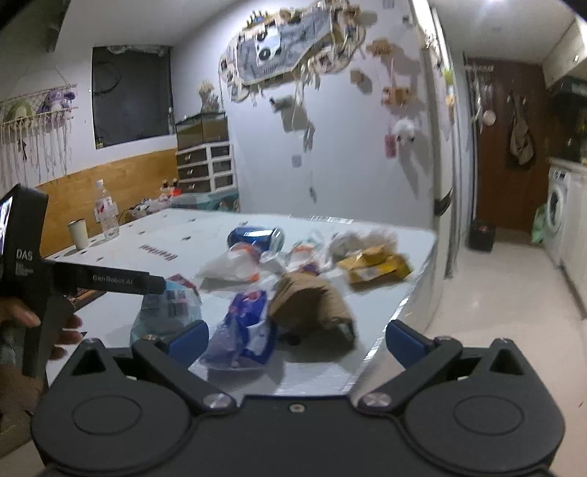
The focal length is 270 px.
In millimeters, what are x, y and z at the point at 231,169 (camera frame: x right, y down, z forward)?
(-419, -519, 1573)

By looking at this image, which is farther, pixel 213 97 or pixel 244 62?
pixel 213 97

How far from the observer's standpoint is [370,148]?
1.08 meters

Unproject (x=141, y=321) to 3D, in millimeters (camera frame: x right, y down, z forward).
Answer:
(-204, 86, 302)

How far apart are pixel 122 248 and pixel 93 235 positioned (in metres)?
1.01

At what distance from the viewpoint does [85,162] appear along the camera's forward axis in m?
1.25

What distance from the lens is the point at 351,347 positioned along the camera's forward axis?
0.27m

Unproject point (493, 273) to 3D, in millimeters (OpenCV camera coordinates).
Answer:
(1487, 143, 1720)

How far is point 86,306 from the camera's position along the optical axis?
15.62 inches

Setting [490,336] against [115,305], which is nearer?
[115,305]

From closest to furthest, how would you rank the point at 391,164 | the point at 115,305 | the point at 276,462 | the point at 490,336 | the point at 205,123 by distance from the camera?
the point at 276,462 → the point at 115,305 → the point at 391,164 → the point at 490,336 → the point at 205,123

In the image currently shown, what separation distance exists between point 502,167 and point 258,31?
8.611 ft

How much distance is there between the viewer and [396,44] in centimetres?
81.1

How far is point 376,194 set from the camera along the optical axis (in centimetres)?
114.6

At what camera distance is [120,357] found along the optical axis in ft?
0.24

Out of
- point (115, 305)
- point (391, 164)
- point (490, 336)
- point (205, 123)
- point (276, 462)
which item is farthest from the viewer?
point (205, 123)

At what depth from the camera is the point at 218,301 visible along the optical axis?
389 millimetres

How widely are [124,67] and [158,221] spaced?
4.738 feet

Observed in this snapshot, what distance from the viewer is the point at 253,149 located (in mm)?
1459

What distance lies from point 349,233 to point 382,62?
35.36 inches

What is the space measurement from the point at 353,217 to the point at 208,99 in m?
1.14

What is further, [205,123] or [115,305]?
[205,123]

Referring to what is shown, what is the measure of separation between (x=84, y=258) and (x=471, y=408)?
96.3 centimetres
